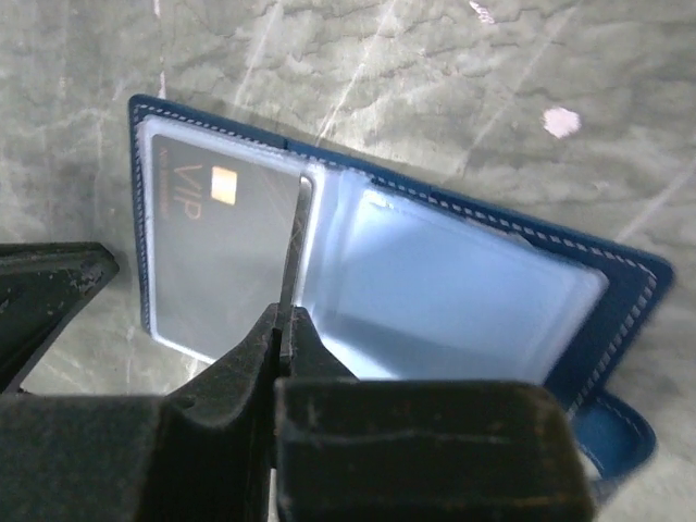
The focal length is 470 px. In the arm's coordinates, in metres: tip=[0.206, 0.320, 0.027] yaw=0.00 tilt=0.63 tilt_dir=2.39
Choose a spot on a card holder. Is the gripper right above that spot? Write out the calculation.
Card holder: at (485, 266)
Going straight down, the gripper lands at: (304, 302)
Error right in the image ≈ 0.054 m
Error up in the image ≈ 0.026 m
Image right, in the arm's axes = (cos(yaw), sin(yaw)) = (cos(0.00), sin(0.00)) = (1.000, 0.000)
Image up, in the arm's axes = (-sin(yaw), cos(yaw)) = (0.000, 1.000)
Move = error right × image right + error up × image up = 0.054 × (1.000, 0.000) + 0.026 × (0.000, 1.000) = (0.054, 0.026) m
Target = tip + move = (0.206, 0.320) + (0.054, 0.026) = (0.260, 0.346) m
Length of the move = √(0.054² + 0.026²) = 0.060 m
Lined up (within 0.02 m)? 0.060 ≥ 0.02, so no
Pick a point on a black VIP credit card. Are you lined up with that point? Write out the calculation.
Black VIP credit card: at (222, 200)
Going straight down, the gripper lands at: (304, 302)
Error right in the image ≈ -0.029 m
Error up in the image ≈ 0.032 m
Image right, in the arm's axes = (cos(yaw), sin(yaw)) = (cos(0.00), sin(0.00)) = (1.000, 0.000)
Image up, in the arm's axes = (-sin(yaw), cos(yaw)) = (0.000, 1.000)
Move = error right × image right + error up × image up = -0.029 × (1.000, 0.000) + 0.032 × (0.000, 1.000) = (-0.029, 0.032) m
Target = tip + move = (0.206, 0.320) + (-0.029, 0.032) = (0.177, 0.352) m
Length of the move = √((-0.029)² + 0.032²) = 0.043 m
Lined up (within 0.02 m)? 0.043 ≥ 0.02, so no
